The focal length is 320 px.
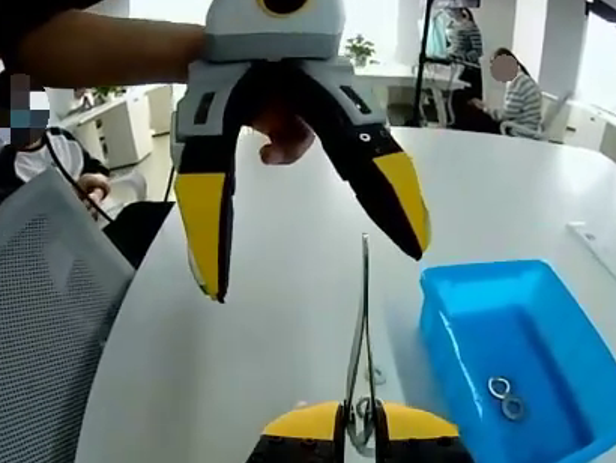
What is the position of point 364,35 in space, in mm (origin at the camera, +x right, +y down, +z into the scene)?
(482, -2039, 2797)

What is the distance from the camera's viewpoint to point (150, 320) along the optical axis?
263 millimetres

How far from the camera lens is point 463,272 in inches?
8.61

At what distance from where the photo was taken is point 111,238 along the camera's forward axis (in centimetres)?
74.5

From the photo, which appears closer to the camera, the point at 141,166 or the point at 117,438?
the point at 117,438

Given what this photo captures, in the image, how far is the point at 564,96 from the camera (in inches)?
53.98

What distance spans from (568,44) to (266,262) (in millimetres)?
4634

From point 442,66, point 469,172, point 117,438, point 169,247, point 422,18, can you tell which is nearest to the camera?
point 117,438

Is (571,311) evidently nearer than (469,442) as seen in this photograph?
No

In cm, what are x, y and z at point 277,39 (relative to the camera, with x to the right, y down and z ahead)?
(-2.1, -10.3, 14.8)

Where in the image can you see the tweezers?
[362, 323]

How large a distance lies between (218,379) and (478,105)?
2.393 metres

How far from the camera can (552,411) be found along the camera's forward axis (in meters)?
0.150

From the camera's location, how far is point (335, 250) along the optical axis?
0.333m

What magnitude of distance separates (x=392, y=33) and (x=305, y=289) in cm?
402.1

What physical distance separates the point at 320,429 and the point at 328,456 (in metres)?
0.015

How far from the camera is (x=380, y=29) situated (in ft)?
10.695

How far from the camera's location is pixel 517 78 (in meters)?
1.555
